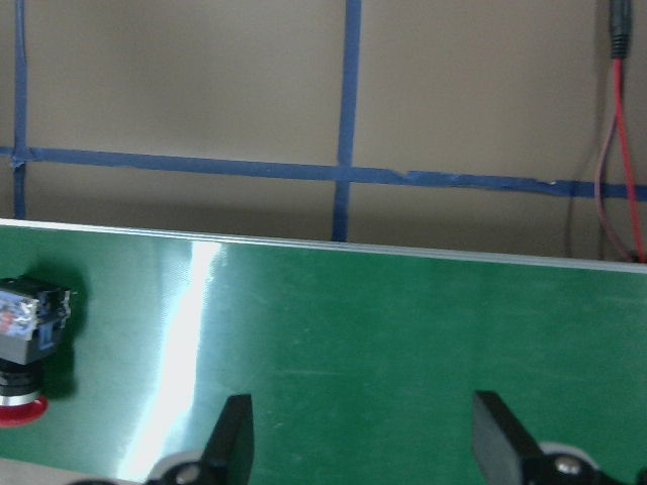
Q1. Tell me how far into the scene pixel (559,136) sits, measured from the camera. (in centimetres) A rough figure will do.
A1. 29 centimetres

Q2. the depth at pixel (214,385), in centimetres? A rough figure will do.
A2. 27 centimetres

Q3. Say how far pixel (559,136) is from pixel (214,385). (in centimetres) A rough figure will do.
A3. 25 centimetres

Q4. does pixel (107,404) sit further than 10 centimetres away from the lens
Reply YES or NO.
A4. YES

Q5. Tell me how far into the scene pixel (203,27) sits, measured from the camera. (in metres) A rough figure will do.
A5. 0.32 metres

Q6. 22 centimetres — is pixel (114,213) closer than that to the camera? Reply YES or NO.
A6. NO

